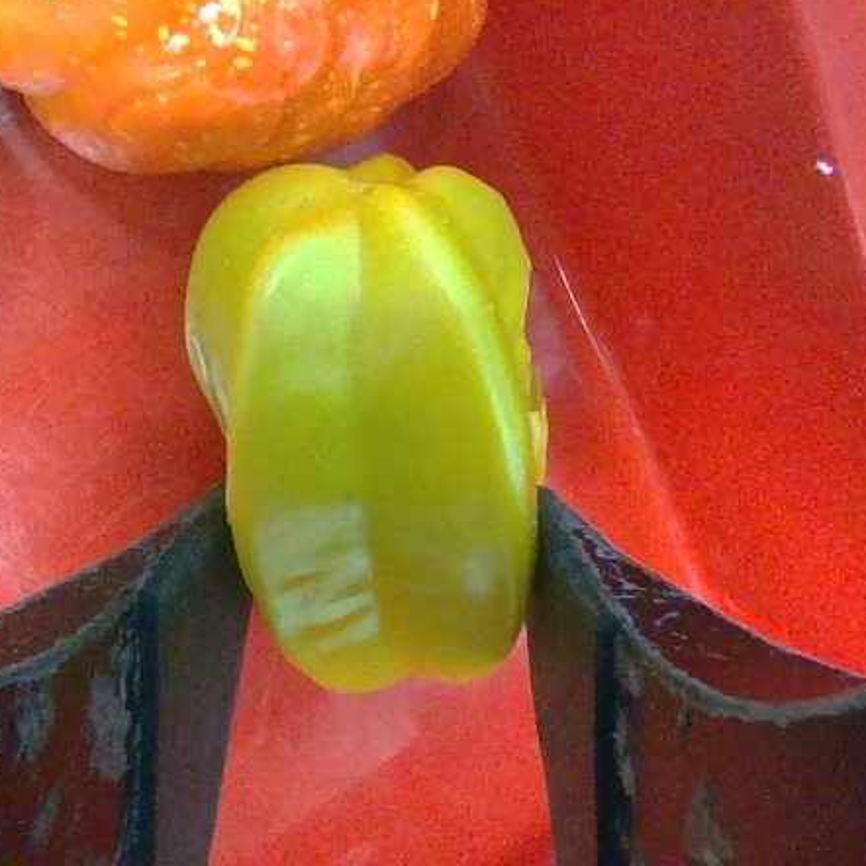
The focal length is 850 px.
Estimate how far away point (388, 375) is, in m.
0.100
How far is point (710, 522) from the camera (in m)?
0.185
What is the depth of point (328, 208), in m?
0.101
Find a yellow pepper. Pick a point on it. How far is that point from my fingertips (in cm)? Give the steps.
Where the fingertips would meet: at (388, 500), depth: about 14.9 cm
Yellow pepper: at (359, 277), depth: about 9.7 cm
Forward = object depth - fingertip depth = 9.7 - 14.9 = -5.2 cm
Right of the fingertips: about -0.1 cm
Down from the fingertips: about -3.2 cm
Total distance = sqrt(forward^2 + right^2 + down^2) = sqrt((-5.2)^2 + (-0.1)^2 + (-3.2)^2) = 6.1 cm
